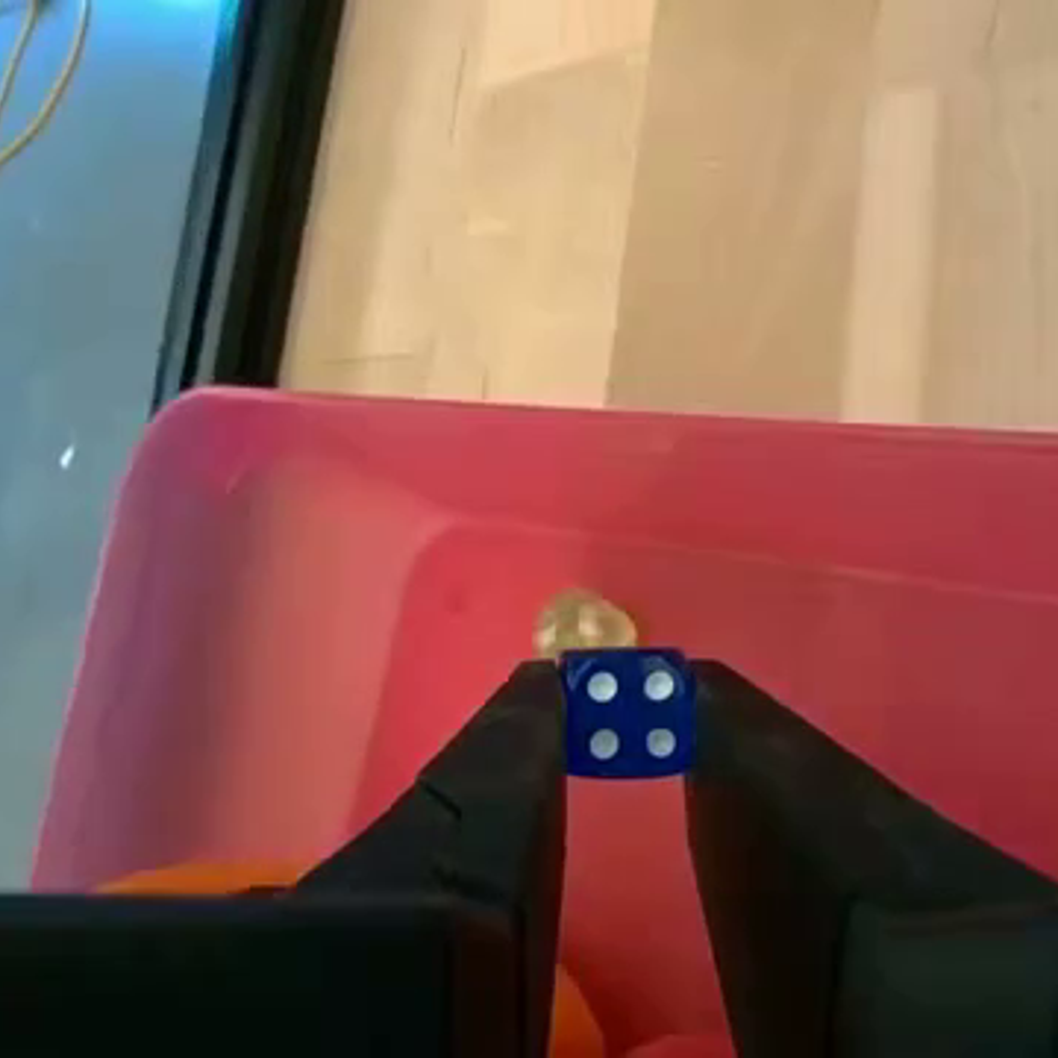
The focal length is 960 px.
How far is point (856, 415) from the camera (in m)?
0.176
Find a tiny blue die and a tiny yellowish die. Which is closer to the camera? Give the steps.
Tiny blue die: pixel (627, 715), depth ≈ 9.9 cm
Tiny yellowish die: pixel (583, 624), depth ≈ 18.3 cm
Comparison: 9.9 < 18.3
Closer: tiny blue die
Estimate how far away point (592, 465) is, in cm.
16.4
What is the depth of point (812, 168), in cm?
19.0
